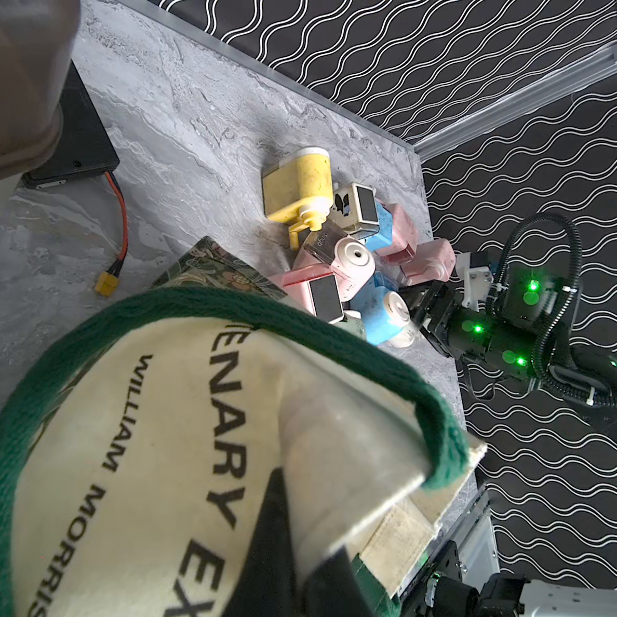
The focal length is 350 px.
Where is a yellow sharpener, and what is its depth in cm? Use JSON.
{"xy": [297, 185], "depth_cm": 40.2}
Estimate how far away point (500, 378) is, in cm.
75.7
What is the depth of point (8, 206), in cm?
25.3
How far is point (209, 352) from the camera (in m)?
0.117
